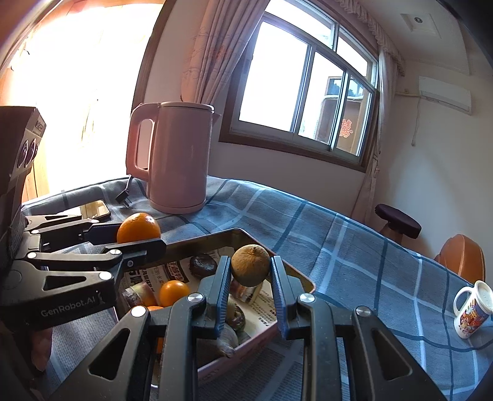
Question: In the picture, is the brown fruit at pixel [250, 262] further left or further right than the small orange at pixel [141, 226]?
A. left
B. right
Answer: B.

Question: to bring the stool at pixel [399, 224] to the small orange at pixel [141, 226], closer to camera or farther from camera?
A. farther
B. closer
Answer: B.

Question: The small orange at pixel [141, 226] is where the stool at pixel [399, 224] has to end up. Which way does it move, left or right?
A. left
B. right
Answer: A.

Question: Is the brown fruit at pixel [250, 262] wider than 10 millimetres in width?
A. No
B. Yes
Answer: B.

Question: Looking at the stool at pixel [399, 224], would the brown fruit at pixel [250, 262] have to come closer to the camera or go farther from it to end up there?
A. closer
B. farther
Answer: B.

